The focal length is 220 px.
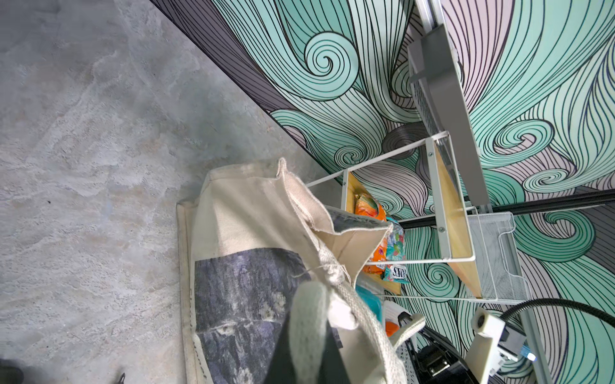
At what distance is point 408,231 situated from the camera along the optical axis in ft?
3.24

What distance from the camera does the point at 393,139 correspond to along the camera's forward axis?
0.63m

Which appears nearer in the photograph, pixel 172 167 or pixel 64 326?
pixel 64 326

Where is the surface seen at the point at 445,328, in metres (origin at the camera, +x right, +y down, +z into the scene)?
(0.509, 0.436, 0.767)

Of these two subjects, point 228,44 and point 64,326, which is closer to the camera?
point 64,326

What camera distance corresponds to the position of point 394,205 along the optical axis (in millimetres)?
919

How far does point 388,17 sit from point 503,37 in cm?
20.8

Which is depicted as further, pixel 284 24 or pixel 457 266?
pixel 284 24

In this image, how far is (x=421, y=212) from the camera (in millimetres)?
930

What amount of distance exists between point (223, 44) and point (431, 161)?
1.575ft

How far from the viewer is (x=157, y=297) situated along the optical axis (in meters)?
0.32

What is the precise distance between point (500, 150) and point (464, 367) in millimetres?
559

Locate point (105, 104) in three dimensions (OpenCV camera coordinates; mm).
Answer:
(-289, -129, 316)

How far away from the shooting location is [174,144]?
14.84 inches

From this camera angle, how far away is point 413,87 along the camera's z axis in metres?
0.34

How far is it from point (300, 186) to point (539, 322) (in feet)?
2.92

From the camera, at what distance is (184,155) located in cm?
38.7
